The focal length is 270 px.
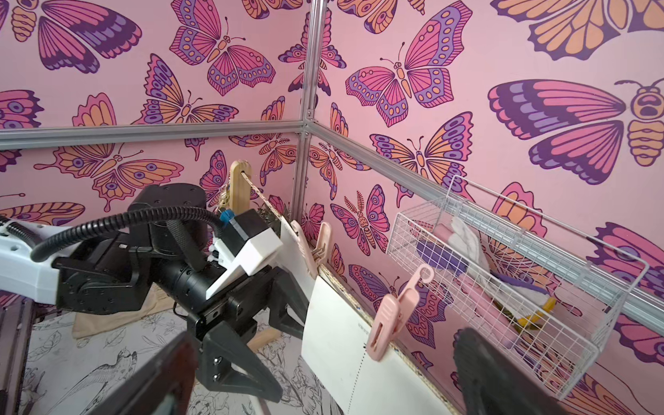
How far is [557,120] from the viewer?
0.41 meters

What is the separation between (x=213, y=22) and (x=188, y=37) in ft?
0.22

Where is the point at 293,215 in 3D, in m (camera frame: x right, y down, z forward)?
(-0.152, 0.028, 1.039)

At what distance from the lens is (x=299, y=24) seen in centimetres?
73.3

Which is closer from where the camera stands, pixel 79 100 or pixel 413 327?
pixel 79 100

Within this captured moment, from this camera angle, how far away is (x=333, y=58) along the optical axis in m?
0.74

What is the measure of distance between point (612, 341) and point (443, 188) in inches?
12.65

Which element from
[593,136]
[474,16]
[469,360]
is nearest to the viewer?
[469,360]

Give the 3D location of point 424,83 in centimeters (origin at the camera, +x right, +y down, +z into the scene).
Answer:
(19.3, -24.3, 55.9)

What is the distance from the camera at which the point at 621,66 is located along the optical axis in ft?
1.15

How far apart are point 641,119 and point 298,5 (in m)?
0.73

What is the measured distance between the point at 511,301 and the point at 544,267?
115 millimetres

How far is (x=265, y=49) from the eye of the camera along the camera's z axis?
709mm

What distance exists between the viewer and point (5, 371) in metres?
0.53

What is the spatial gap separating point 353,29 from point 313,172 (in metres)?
0.42

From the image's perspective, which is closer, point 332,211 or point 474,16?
point 474,16

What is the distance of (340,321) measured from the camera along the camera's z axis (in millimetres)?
236

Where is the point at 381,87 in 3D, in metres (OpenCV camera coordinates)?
(0.120, -0.271, 0.642)

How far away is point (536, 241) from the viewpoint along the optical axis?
0.44 m

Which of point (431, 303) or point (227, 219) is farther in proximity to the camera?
point (431, 303)

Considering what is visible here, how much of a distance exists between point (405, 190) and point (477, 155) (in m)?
0.18

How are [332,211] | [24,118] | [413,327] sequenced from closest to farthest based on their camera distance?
1. [24,118]
2. [413,327]
3. [332,211]

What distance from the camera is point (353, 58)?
69.0 cm
